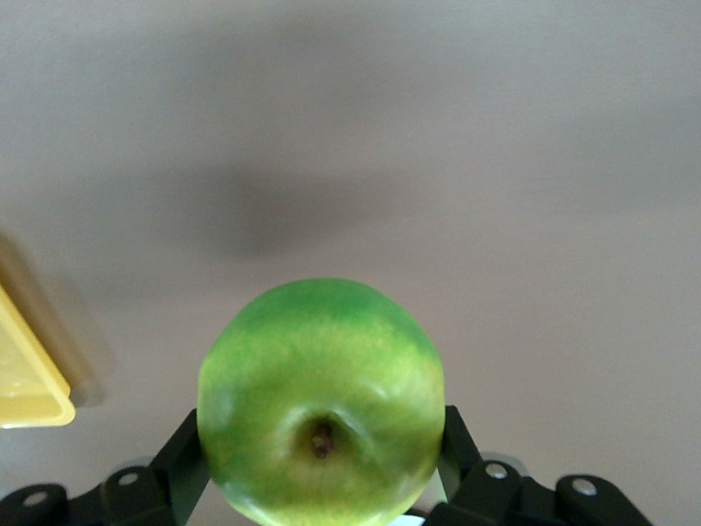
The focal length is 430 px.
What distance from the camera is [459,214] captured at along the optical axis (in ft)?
1.189

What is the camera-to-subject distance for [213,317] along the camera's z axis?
0.442 metres

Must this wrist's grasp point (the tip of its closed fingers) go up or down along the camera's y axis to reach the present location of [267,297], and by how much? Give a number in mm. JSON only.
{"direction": "up", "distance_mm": 49}

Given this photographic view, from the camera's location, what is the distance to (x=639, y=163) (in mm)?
329

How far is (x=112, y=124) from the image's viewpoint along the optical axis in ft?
1.108

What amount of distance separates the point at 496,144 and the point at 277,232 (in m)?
0.199

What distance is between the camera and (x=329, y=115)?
32.4cm

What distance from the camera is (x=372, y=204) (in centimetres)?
36.2

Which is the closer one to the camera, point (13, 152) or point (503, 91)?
point (503, 91)

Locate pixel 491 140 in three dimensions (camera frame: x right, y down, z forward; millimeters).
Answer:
(107, -96, 327)

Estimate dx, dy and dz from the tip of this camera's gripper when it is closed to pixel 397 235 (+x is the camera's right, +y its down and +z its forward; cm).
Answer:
(5.0, -8.6, 21.3)

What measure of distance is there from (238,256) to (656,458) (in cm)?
56.3

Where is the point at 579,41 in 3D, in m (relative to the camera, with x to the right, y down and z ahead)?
(0.155, -0.153, 0.287)

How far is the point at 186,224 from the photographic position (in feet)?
1.257

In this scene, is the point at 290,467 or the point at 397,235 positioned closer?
the point at 290,467

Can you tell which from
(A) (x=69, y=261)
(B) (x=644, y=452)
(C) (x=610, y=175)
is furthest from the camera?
(B) (x=644, y=452)

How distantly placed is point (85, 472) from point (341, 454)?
693 mm

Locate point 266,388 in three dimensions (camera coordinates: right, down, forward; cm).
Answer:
(-2.4, 3.4, 11.6)

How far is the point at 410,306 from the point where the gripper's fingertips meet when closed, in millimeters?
264

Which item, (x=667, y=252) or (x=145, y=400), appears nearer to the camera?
(x=667, y=252)

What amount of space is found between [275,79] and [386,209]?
0.442ft

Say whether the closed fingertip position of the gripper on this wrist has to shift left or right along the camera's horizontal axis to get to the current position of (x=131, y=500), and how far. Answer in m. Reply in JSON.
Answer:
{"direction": "left", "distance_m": 0.041}

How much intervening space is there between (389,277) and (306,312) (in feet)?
0.920

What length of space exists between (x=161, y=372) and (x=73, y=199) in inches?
8.61

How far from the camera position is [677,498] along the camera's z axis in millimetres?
569

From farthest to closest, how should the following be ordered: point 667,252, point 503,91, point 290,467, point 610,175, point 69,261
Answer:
point 69,261 > point 667,252 > point 610,175 > point 503,91 > point 290,467

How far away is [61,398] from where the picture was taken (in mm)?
481
